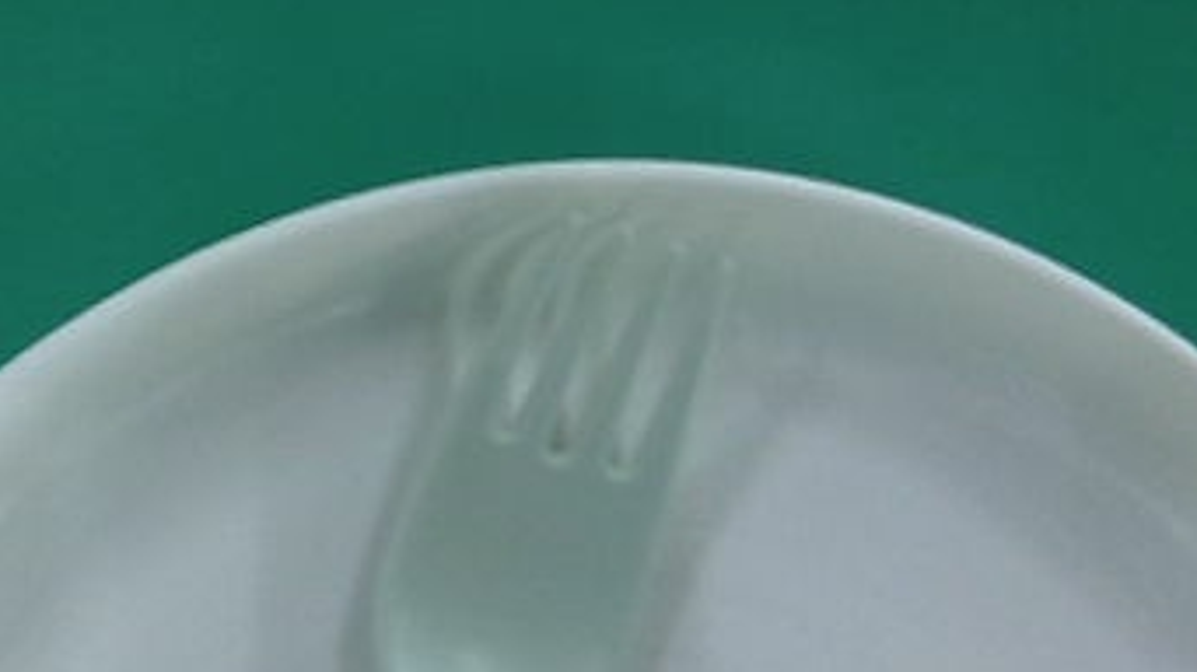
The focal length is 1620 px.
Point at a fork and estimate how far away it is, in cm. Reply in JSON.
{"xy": [509, 579], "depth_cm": 16.2}
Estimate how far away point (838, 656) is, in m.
0.16
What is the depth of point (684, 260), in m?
0.16
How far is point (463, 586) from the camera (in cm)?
16.2
